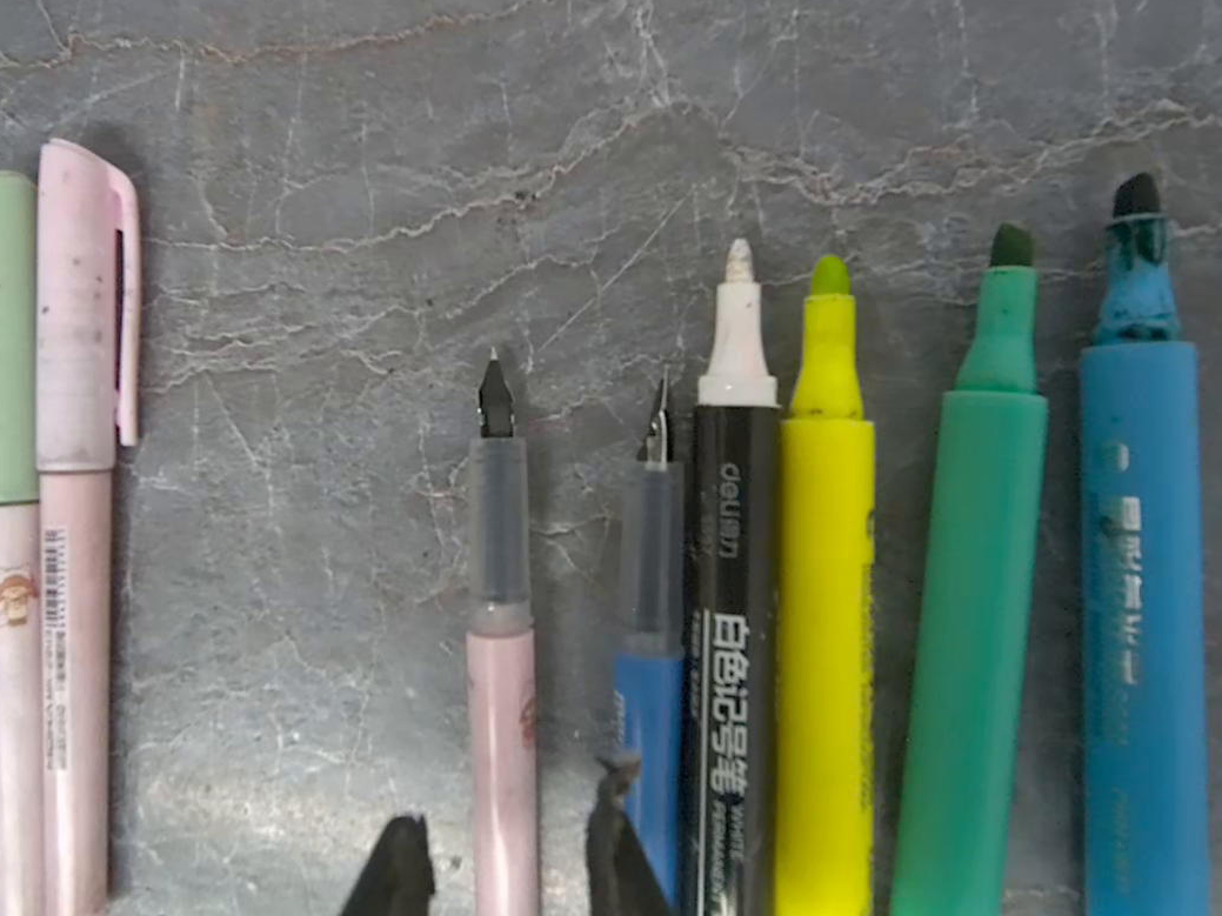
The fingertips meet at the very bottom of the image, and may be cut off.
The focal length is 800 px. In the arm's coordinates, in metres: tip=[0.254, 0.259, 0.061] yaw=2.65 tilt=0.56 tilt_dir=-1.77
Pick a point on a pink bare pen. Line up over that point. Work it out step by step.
Pink bare pen: pixel (503, 768)
Where the gripper would land: (533, 744)
Offset right in the picture ≈ -0.005 m
Offset up in the picture ≈ -0.004 m
Picture right, in the arm's axes = (cos(yaw), sin(yaw)) = (cos(2.65), sin(2.65)) = (-0.882, 0.472)
Picture up, in the arm's axes = (-sin(yaw), cos(yaw)) = (-0.472, -0.882)
Move = offset right * picture right + offset up * picture up = -0.005 * (-0.882, 0.472) + (-0.004) * (-0.472, -0.882) = (0.006, 0.001) m
Target = tip + move = (0.254, 0.259) + (0.006, 0.001) = (0.260, 0.260) m
Distance to move = sqrt(0.006^2 + 0.001^2) = 0.006 m
Already lined up (within 0.02 m)? 0.006 < 0.02, so yes
